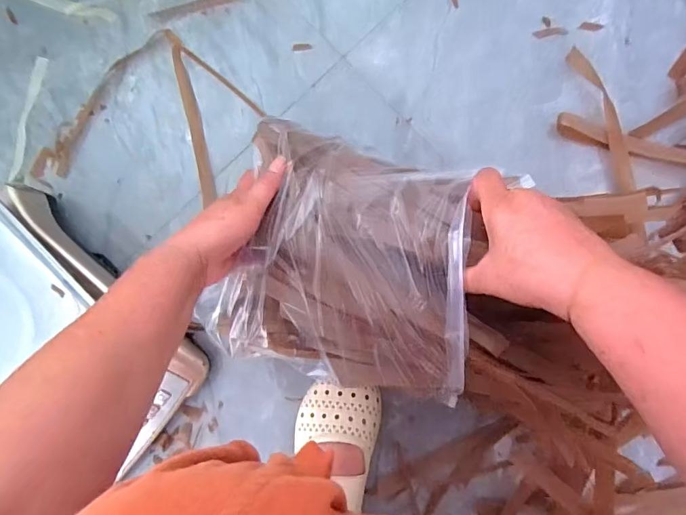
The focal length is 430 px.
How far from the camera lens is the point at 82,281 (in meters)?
0.476

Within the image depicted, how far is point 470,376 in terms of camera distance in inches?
13.73

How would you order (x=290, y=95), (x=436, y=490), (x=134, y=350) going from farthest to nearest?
(x=290, y=95) → (x=436, y=490) → (x=134, y=350)

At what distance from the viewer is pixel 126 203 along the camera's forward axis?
1.877ft

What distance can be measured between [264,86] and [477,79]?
271 mm

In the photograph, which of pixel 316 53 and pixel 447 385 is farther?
pixel 316 53

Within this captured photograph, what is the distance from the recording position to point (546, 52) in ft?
1.686

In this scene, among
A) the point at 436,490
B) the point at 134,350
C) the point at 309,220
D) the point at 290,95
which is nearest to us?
the point at 134,350

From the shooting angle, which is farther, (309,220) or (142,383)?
(309,220)

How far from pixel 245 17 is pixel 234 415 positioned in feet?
1.694

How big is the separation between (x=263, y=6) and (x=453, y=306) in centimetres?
47.3

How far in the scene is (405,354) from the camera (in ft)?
1.185

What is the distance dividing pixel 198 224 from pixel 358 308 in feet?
0.488

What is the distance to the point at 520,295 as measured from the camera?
0.900ft

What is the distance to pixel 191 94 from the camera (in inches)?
22.40

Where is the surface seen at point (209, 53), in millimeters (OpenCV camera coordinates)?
(-180, -274, 574)

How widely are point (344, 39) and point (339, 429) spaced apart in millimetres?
474

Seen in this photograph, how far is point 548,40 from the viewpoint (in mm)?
514

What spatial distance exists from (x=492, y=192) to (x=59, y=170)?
1.886 ft

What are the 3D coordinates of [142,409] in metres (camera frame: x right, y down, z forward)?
(-0.140, 0.106, 0.297)

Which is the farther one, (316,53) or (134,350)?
(316,53)

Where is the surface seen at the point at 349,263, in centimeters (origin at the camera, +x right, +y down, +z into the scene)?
(0.5, 0.5, 35.6)

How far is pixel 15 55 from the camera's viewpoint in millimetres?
611
